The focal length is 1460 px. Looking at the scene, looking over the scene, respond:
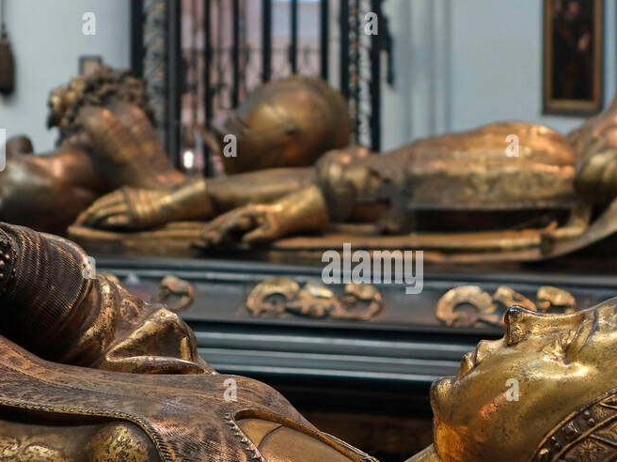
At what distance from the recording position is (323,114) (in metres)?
5.47

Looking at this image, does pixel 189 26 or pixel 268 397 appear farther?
pixel 189 26

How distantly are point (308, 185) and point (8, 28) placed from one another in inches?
169

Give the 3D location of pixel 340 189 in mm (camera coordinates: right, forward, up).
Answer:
(111, 4996, 142)

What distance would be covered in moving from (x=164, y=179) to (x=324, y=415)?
1674 mm

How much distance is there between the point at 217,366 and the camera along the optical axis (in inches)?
164

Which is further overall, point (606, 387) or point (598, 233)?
point (598, 233)

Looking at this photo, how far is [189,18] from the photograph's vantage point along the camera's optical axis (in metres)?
12.1

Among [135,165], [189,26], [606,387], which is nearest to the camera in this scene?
[606,387]

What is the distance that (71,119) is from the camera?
18.2 ft

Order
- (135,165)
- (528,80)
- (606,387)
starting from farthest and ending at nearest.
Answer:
(528,80), (135,165), (606,387)

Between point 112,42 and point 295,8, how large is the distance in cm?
114

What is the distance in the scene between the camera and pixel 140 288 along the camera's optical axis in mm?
4618

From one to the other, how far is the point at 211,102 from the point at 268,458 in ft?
23.1

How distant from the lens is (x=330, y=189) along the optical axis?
16.5 ft

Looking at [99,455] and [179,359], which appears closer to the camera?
[99,455]

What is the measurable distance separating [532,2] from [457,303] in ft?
18.8

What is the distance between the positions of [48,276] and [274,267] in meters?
2.42

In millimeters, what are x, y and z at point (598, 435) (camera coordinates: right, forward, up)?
(330, 1642, -232)

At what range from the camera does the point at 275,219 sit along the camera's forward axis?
498cm

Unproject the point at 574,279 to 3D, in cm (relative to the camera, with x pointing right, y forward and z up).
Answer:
(76, 415, -14)

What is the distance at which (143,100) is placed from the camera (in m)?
5.69

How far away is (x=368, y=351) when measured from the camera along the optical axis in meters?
4.05
